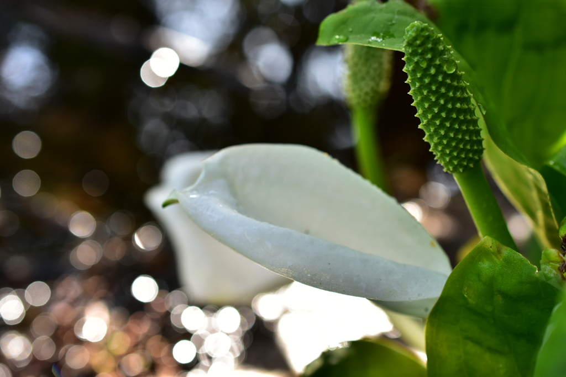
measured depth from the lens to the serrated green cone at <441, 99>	17 cm
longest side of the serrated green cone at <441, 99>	5 cm
